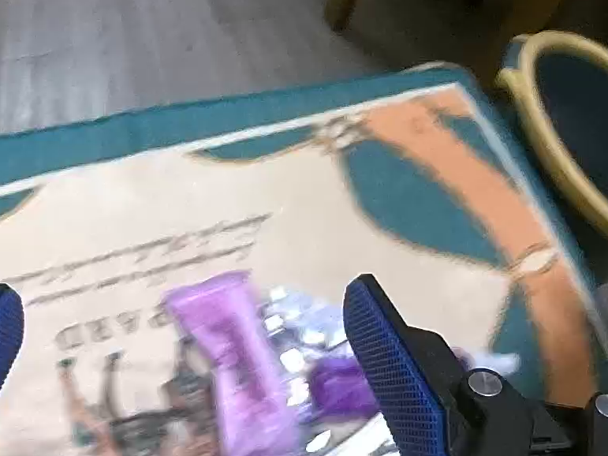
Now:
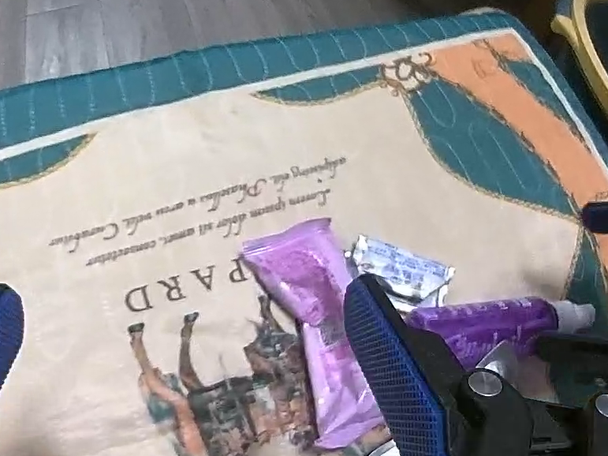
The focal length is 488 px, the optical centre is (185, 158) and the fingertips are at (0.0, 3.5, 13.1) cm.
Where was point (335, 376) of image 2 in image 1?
[242, 415]
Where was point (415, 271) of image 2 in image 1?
[329, 320]
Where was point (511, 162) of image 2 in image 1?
[439, 216]
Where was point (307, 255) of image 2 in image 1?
[224, 303]
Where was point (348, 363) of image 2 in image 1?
[254, 403]
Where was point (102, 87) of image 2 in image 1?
[49, 144]
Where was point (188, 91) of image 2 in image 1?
[128, 150]
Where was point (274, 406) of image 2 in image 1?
[187, 439]
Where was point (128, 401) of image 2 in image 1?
[56, 427]
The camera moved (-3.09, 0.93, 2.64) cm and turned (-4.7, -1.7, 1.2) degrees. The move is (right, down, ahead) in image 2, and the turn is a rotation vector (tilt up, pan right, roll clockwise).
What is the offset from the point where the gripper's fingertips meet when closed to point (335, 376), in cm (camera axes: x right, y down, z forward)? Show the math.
In image 1: (242, 415)
Lens distortion: too large to triangulate
Depth by eye ≈ 19.6 cm
Right of the camera ≈ 6.7 cm
Down from the camera ≈ 9.8 cm
Offset = (right, down, depth) - fingertips = (6.7, 9.8, 19.6) - (0.0, 3.5, 13.1) = (6.7, 6.3, 6.5) cm
Is that point where the fingertips would close? no
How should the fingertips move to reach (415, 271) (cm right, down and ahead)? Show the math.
In image 1: (329, 320)
Lens distortion: too large to triangulate
Depth by eye ≈ 22.3 cm
Right of the camera ≈ 11.6 cm
Down from the camera ≈ 5.7 cm
Offset = (right, down, depth) - fingertips = (11.6, 5.7, 22.3) - (0.0, 3.5, 13.1) = (11.6, 2.2, 9.2) cm
Is that point where the fingertips would close? no
